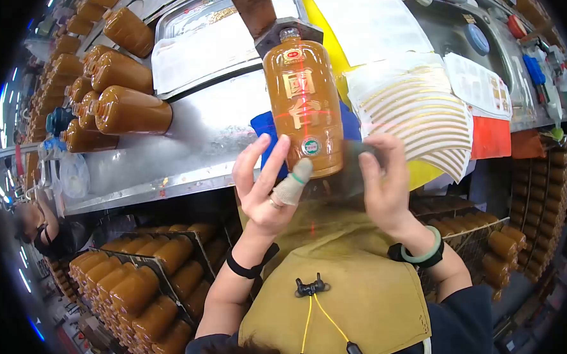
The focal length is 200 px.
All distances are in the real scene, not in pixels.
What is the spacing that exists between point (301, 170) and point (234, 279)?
9.58 inches

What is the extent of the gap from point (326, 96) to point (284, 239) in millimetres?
298

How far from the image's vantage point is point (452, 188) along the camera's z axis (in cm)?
96.6

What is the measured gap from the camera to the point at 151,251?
50.8 cm

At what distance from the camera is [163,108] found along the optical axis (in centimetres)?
33.9

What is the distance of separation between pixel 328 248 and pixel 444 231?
0.633 m

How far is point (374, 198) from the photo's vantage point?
0.223 metres

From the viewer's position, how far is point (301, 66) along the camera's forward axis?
181mm

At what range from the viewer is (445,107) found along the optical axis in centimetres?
26.0

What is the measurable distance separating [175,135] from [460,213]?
117.9 cm

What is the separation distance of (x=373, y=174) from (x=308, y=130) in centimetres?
9.6

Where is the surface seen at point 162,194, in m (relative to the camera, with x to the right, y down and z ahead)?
(-0.276, 0.041, 0.384)

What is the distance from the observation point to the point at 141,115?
317 mm

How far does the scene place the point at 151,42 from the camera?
1.026 ft

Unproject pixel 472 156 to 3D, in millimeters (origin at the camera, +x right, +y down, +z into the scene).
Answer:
(416, -42, 277)

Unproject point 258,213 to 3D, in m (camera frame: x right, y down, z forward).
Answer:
(-0.030, 0.044, 0.232)

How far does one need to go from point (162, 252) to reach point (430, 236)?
2.276ft

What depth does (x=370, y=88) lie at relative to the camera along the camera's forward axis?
0.911ft
